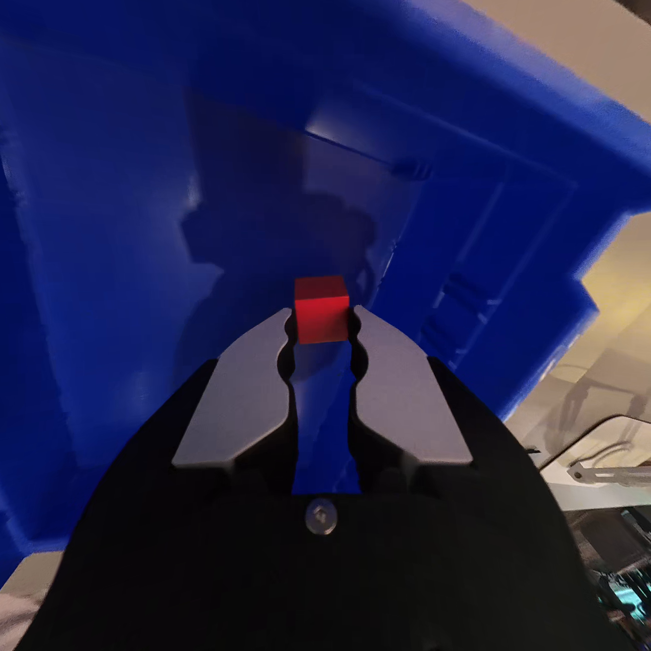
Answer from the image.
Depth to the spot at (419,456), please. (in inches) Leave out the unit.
2.5
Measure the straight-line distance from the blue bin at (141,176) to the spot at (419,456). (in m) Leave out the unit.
0.156
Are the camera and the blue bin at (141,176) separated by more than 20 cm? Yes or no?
no
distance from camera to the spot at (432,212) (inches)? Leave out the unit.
5.4
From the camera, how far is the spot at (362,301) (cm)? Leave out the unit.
18.1
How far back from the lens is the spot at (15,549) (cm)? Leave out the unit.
16.6
